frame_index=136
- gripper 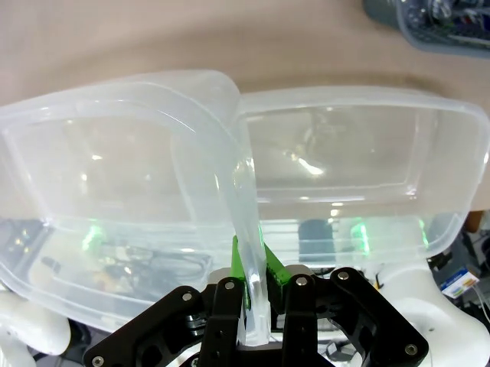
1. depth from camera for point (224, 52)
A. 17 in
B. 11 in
B. 11 in
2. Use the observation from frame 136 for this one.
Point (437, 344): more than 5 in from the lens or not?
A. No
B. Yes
B. Yes
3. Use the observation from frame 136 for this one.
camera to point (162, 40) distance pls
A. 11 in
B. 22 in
A. 11 in
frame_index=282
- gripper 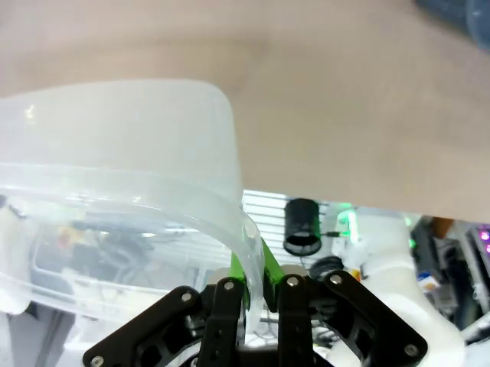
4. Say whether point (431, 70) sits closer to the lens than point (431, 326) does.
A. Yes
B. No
A. Yes
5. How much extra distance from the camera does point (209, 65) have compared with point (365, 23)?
2 in
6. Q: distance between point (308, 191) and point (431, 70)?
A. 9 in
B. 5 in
A. 9 in
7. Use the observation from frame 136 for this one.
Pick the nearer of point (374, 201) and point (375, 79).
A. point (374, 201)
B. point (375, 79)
B. point (375, 79)
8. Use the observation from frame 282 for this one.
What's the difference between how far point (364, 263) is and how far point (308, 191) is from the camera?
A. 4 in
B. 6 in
A. 4 in
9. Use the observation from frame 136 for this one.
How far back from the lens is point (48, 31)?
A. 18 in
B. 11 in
B. 11 in
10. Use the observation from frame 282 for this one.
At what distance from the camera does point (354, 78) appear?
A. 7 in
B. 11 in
B. 11 in
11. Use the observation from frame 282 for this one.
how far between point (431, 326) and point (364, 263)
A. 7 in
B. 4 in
A. 7 in
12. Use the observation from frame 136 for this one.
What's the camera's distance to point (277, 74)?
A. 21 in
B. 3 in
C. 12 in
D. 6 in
C. 12 in
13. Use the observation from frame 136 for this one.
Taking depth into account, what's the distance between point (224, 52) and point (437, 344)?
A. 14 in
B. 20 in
B. 20 in
